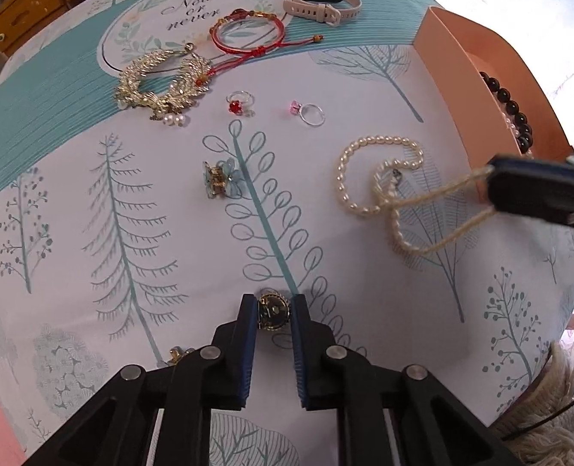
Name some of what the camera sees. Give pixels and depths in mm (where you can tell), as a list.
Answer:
- long white pearl necklace (379, 184)
- pale flower clip (216, 180): 134 mm

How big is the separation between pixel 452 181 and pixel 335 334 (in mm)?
127

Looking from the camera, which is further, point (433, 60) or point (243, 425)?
point (433, 60)

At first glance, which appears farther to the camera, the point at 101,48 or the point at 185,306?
the point at 101,48

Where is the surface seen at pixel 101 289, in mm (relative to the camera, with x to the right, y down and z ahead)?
(-111, 35, 127)

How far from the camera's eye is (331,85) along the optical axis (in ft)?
0.533

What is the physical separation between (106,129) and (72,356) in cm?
16.2

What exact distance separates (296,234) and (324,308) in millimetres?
42

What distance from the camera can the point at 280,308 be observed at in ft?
0.428

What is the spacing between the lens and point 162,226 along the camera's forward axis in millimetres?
137

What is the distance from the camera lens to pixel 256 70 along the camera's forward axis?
16.2 cm

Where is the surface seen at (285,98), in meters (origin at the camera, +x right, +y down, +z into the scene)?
(0.000, -0.089, 0.158)

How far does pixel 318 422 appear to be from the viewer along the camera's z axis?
12.0 centimetres

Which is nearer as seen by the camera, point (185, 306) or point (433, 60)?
point (185, 306)

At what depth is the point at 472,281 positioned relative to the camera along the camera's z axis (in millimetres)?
141

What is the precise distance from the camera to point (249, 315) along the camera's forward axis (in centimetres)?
10.2

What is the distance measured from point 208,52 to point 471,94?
20.2 centimetres

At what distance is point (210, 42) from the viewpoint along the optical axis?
6.60 inches
